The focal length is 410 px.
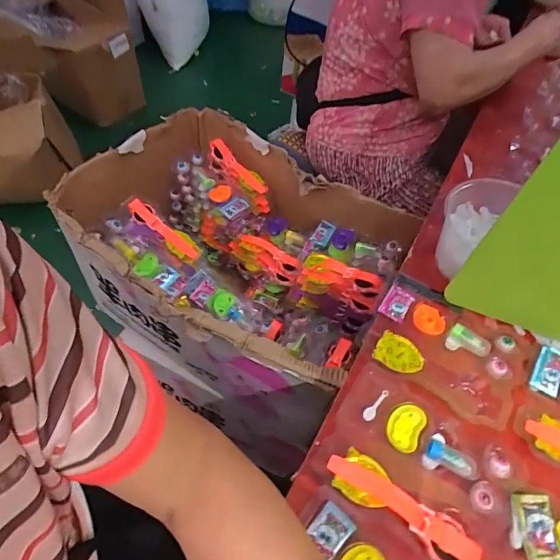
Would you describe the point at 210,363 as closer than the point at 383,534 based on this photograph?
No

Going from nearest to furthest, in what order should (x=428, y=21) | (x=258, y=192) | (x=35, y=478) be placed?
1. (x=35, y=478)
2. (x=428, y=21)
3. (x=258, y=192)

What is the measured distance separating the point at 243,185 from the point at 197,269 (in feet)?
0.658

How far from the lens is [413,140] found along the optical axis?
900 mm

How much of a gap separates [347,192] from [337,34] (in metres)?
0.365

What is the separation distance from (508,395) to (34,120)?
142.6 cm

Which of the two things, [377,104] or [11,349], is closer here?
[11,349]

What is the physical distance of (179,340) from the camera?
2.216 feet

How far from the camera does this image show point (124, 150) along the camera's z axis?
72.8cm

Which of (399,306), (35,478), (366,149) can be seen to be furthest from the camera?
(366,149)

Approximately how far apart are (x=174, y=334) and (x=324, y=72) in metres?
0.643

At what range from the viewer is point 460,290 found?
49.3 centimetres

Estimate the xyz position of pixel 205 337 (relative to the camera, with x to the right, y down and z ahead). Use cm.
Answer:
(-9.9, 7.7, 54.7)

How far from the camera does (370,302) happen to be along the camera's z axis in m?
0.706

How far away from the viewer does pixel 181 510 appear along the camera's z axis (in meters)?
0.283

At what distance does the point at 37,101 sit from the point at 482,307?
1.376 m

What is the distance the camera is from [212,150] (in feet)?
2.717

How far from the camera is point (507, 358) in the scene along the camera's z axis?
46.9cm

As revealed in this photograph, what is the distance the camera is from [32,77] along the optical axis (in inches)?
51.71

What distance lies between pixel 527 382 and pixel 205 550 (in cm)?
37.3

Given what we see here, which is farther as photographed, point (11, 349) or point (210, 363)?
point (210, 363)

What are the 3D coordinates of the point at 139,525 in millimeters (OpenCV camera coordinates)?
(-142, 249, 415)

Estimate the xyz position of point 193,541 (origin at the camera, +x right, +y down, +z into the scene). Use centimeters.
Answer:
(-6.0, 18.1, 28.3)
